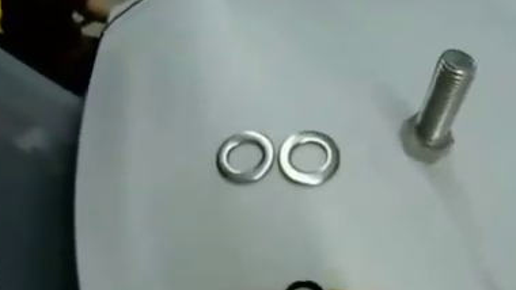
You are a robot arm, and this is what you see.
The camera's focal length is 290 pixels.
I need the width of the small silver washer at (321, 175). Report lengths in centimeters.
Approximately 3.5 cm.
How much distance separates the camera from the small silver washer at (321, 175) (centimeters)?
Approximately 16.2 cm.
